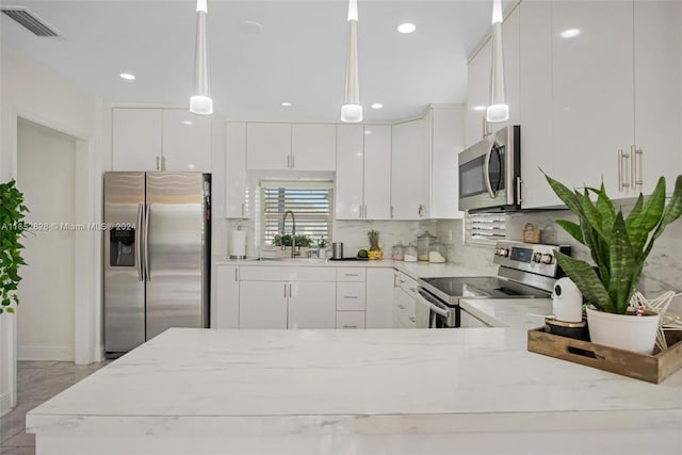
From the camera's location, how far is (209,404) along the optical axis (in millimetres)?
744

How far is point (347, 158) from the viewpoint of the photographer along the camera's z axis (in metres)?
4.22

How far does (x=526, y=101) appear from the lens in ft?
6.16

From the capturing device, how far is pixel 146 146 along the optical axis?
3.82m

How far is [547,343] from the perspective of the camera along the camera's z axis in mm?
1048

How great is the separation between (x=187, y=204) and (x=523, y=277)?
3012mm

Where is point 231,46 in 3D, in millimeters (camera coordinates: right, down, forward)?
(-724, -1201, 2465)

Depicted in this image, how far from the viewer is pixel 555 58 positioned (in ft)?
5.36

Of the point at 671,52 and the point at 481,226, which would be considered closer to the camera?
the point at 671,52

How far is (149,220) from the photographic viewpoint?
3.59 metres

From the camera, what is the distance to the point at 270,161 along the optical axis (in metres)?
4.20

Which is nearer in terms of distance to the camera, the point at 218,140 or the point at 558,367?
the point at 558,367

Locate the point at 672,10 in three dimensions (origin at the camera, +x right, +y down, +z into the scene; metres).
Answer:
(0.98, -0.64, 1.09)

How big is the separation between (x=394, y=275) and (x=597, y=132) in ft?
8.59

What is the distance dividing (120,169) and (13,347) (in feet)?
6.06

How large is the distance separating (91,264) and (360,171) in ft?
9.42

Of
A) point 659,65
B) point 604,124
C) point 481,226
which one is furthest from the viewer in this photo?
point 481,226

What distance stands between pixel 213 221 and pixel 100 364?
171 centimetres

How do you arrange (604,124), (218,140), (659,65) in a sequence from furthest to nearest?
1. (218,140)
2. (604,124)
3. (659,65)

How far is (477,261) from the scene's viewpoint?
3.31 meters

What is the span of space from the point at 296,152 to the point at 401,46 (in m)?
2.03

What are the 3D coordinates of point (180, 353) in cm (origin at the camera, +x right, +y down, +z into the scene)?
(-45, 35, 105)

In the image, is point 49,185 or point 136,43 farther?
point 49,185
